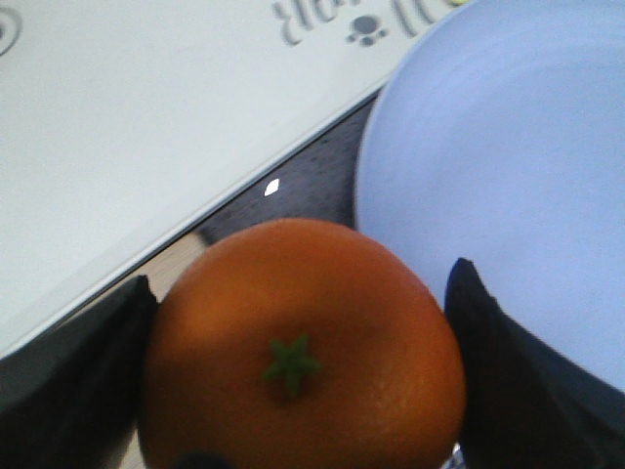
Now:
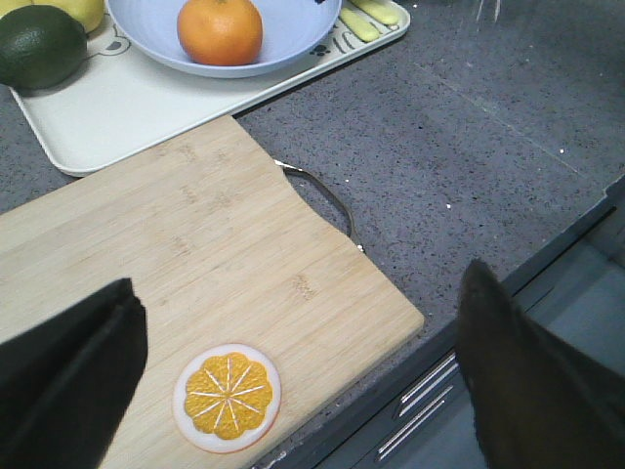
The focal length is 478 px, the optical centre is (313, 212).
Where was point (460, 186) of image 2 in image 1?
out of view
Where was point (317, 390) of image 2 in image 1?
out of view
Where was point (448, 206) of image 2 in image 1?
out of view
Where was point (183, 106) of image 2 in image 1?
[113, 191]
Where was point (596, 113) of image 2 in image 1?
out of view
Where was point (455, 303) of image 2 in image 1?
out of view
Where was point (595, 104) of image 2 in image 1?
out of view
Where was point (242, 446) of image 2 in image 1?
out of view
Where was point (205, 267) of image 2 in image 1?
out of view
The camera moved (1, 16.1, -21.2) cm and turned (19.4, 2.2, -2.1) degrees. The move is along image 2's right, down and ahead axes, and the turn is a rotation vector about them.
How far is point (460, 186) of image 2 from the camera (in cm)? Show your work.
Same point in image 1: out of view, so can't triangulate
Estimated depth ≈ 37.7 cm
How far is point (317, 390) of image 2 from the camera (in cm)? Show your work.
Same point in image 1: out of view, so can't triangulate
Estimated depth ≈ 26.8 cm
